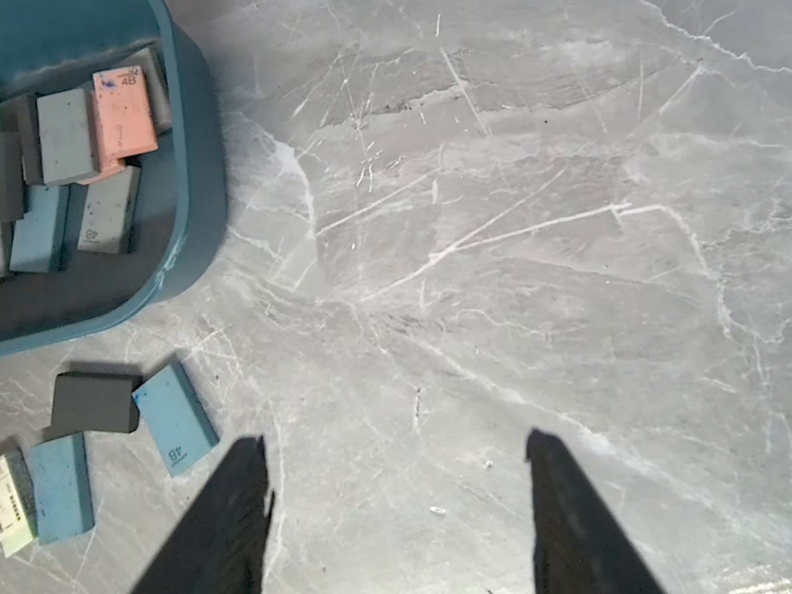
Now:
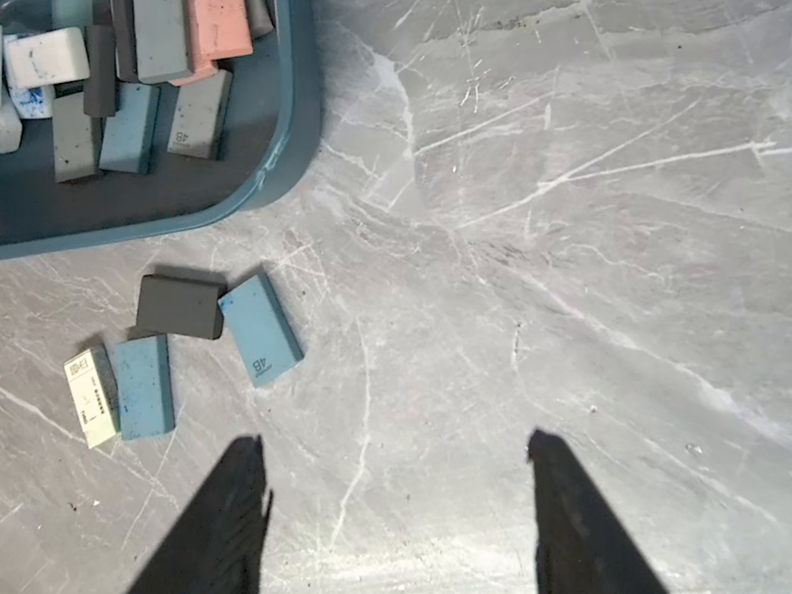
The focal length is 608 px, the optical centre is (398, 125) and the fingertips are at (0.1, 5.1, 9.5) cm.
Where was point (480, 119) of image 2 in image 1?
[375, 198]
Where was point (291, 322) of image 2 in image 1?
[206, 408]
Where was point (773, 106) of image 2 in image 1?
[627, 171]
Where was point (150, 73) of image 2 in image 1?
[56, 176]
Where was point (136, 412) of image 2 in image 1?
[54, 514]
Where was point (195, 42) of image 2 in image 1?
[100, 143]
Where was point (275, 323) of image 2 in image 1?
[189, 410]
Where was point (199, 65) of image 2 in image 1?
[105, 164]
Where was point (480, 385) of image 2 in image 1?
[386, 451]
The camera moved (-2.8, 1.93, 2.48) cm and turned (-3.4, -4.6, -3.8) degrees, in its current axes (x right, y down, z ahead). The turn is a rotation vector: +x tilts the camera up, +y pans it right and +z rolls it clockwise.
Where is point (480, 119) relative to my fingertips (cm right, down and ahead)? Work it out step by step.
Same point in image 1: (375, 198)
Lens distortion: small
Corrected for the turn = (375, 198) rotated by (3.4, 4.6, 3.8) degrees = (420, 162)
Parallax in x = 420 − 480 = -60 px
Pixels from centre = 420 − 398 = 22 px
Depth = (focal length × move right − pixels from centre × move ahead) ÷ parallax = (608 × (-2.8) − 22 × 2.48) ÷ (-60) = (-1702.4 − 54.56) ÷ (-60) = -1756.96 ÷ (-60) = 29.3 cm
Right of the camera = (x − centre x) × depth ÷ focal length = (480 − 398) × 29.3 ÷ 608 = 4.0 cm
Down from the camera = (y − centre y) × depth ÷ focal length = (119 − 125) × 29.3 ÷ 608 = -0.3 cm
Offset = (right, down, depth) − fingertips = (4.0, -0.3, 29.3) − (0.1, 5.1, 9.5) = (3.9, -5.4, 19.8) cm
Between the fingers? no
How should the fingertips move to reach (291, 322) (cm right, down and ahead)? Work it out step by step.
Same point in image 1: (206, 408)
Lens distortion: small
Corrected for the turn = (206, 408) rotated by (3.4, 4.6, 3.8) degrees = (246, 349)
Parallax in x = 246 − 291 = -45 px
Pixels from centre = 246 − 398 = -152 px
Depth = (focal length × move right − pixels from centre × move ahead) ÷ parallax = (608 × (-2.8) − (-152) × 2.48) ÷ (-45) = (-1702.4 − (-376.96)) ÷ (-45) = -1325.44 ÷ (-45) = 29.5 cm
Right of the camera ≈ -5.1 cm
Down from the camera ≈ 9.0 cm
Offset = (right, down, depth) − fingertips = (-5.1, 9.0, 29.5) − (0.1, 5.1, 9.5) = (-5.2, 3.9, 20.0) cm
Between the fingers? no
